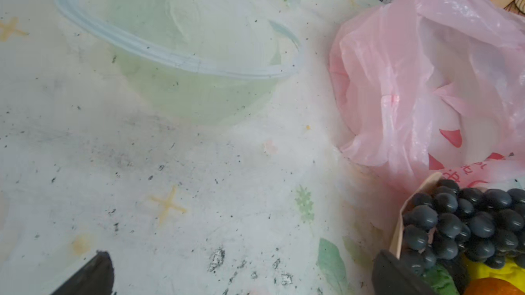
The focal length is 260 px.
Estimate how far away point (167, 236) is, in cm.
21.1
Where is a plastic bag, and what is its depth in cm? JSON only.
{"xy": [451, 101], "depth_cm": 48.0}
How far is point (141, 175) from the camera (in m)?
0.219
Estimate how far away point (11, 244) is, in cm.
17.2
